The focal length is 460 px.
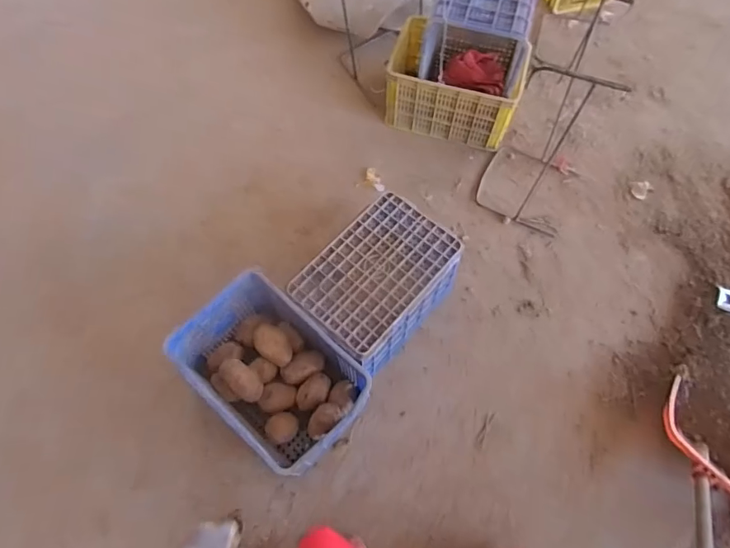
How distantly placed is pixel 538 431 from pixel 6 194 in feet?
7.516

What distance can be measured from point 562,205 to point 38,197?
2.231 m

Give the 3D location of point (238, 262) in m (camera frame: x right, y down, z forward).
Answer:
(-0.460, -0.040, 1.703)

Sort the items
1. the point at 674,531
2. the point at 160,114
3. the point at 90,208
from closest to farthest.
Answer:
the point at 674,531 < the point at 90,208 < the point at 160,114

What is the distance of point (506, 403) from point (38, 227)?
2032mm

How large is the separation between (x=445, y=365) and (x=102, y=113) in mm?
1997

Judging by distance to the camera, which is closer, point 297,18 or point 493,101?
point 493,101

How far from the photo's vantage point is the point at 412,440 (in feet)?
4.856

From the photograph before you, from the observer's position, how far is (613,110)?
6.749 feet

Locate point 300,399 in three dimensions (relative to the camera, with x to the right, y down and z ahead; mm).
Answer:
(-198, 388, 1439)

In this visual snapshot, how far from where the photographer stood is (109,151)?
2.257m

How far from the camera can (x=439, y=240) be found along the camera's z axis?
57.02 inches

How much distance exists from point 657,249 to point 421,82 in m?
1.127

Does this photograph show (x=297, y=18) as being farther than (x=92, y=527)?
Yes

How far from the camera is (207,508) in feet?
4.871

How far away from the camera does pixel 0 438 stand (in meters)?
1.506

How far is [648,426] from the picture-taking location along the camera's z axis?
4.791ft

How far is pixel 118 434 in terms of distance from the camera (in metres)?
1.532

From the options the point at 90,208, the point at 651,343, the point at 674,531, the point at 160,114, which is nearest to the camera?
the point at 674,531

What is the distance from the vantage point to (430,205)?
1.841 meters

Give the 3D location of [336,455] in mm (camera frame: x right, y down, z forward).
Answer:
(-88, 570, 1448)

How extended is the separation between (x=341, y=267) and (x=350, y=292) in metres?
0.089

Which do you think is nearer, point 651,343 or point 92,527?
point 92,527
